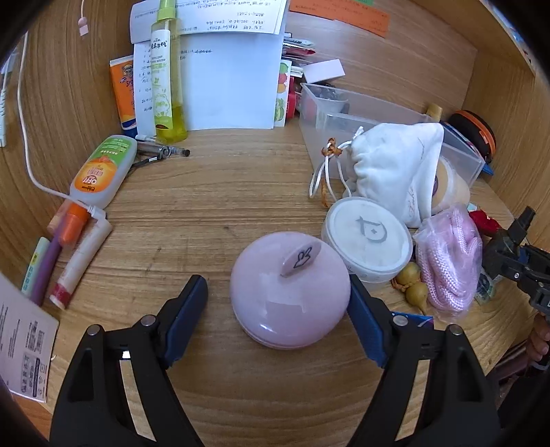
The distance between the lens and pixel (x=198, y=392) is 77mm.
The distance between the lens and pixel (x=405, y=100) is 368mm.
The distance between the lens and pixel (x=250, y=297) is 85mm.
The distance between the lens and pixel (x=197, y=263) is 132mm.
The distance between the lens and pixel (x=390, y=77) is 328mm.
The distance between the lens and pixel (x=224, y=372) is 87mm.
